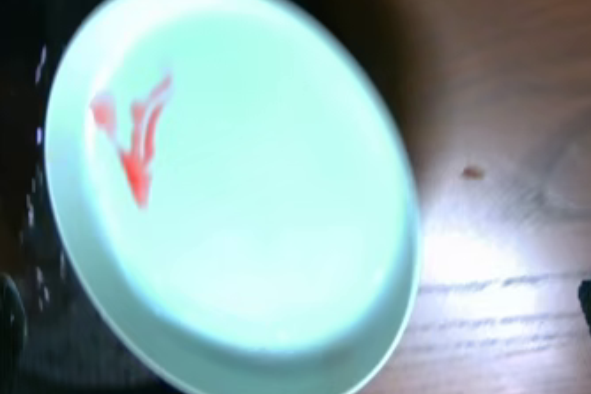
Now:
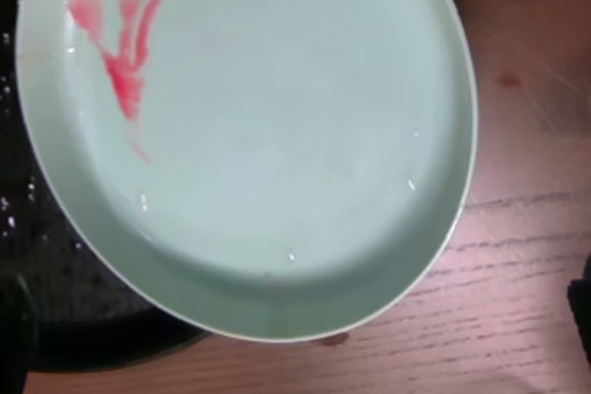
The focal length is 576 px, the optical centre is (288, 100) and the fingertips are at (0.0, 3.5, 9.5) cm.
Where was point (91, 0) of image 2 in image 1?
[108, 104]
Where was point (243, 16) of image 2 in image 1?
[232, 122]
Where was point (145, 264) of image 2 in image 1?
[156, 335]
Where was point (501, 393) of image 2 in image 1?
out of view
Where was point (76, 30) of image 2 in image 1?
[96, 129]
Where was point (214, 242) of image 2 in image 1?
[215, 318]
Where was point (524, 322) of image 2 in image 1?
out of view
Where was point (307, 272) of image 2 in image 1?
[295, 350]
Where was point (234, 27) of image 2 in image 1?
[225, 131]
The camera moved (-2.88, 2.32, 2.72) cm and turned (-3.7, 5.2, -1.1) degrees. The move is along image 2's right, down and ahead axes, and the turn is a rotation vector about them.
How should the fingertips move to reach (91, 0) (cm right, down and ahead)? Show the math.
In image 1: (108, 104)
Lens distortion: small
With the camera's turn undone = (108, 104) rotated by (3.7, -5.2, 1.1) degrees = (49, 62)
Disparity in y = 62 − 0 = 62 px
Pixels from centre = 62 − 100 = -38 px
Depth = (focal length × move down − pixels from centre × move ahead) ÷ disparity = (576 × 2.32 − (-38) × 2.72) ÷ 62 = (1336.32 − (-103.36)) ÷ 62 = 1439.68 ÷ 62 = 23.2 cm
Right of the camera = (x − centre x) × depth ÷ focal length = (91 − 288) × 23.2 ÷ 576 = -7.9 cm
Down from the camera = (y − centre y) × depth ÷ focal length = (0 − 100) × 23.2 ÷ 576 = -4.0 cm
Offset = (right, down, depth) − fingertips = (-7.9, -4.0, 23.2) − (0.0, 3.5, 9.5) = (-7.9, -7.5, 13.7) cm
If I closed now, would that point be between the fingertips? no
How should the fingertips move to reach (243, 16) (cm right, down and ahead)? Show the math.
In image 1: (232, 122)
Lens distortion: small
With the camera's turn undone = (232, 122) rotated by (3.7, -5.2, 1.1) degrees = (179, 83)
Disparity in y = 83 − 16 = 67 px
Pixels from centre = 83 − 100 = -17 px
Depth = (focal length × move down − pixels from centre × move ahead) ÷ disparity = (576 × 2.32 − (-17) × 2.72) ÷ 67 = (1336.32 − (-46.24)) ÷ 67 = 1382.56 ÷ 67 = 20.6 cm
Right of the camera = (x − centre x) × depth ÷ focal length = (243 − 288) × 20.6 ÷ 576 = -1.6 cm
Down from the camera = (y − centre y) × depth ÷ focal length = (16 − 100) × 20.6 ÷ 576 = -3.0 cm
Offset = (right, down, depth) − fingertips = (-1.6, -3.0, 20.6) − (0.0, 3.5, 9.5) = (-1.6, -6.5, 11.1) cm
If I closed now, would that point be between the fingertips? no
